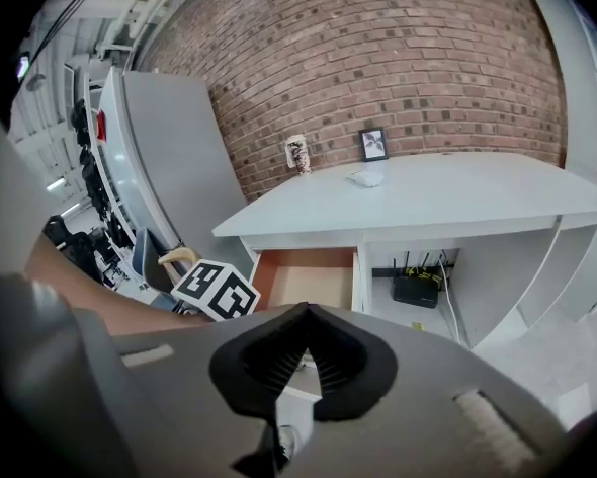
- Tell me the distance from the viewpoint to point [300, 264]. Use millimeters. Spell it out.
- Four hundred ninety-four millimetres
- Camera distance of the small jar at pixel [299, 153] in millimeters? Spell it out.
- Six hundred thirty-four millimetres
- How far is point [195, 295] from where the picture was taken in millimeters? Spell it out.
- One hundred fifty-two millimetres
- Could you estimate how far point [368, 110] is from the camera in millimeters? Spell it out.
- Five hundred ten millimetres
- Determine the distance from point [300, 264] to the small jar at pixel [299, 153]. Use millimeters. Spell it out.
- Four hundred ninety-one millimetres
- Looking at this photo, what's the depth of point [193, 212] in millimeters? Spell it out.
- Six hundred forty-six millimetres
- dist point [334, 140] to point [273, 273] in millimeters? Spell it out.
- Six hundred fifty-nine millimetres
- What depth would a depth sensor at the camera report for point [334, 140] in millimeters? Spell it out.
- Six hundred forty-three millimetres
